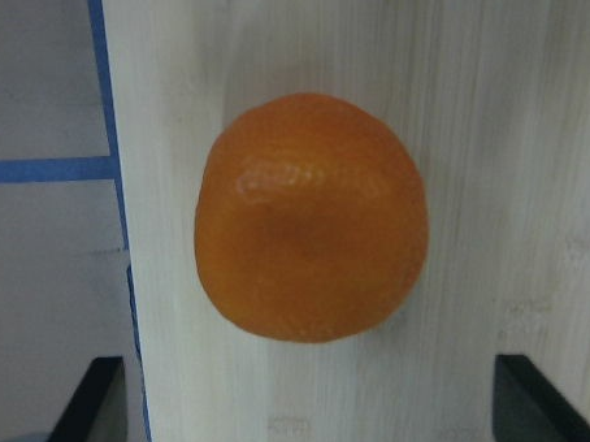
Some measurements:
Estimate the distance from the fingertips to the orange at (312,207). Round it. around 5 cm
